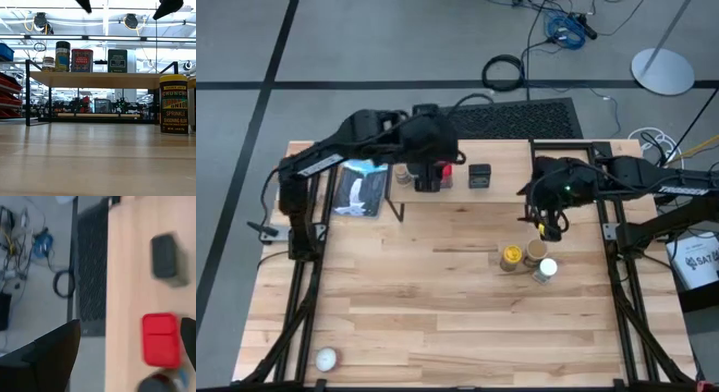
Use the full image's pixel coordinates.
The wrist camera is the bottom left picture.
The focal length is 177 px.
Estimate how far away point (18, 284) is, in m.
2.096
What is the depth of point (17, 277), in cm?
212.1
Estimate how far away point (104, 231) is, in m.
0.756
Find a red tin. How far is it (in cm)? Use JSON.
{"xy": [160, 338], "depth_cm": 21.3}
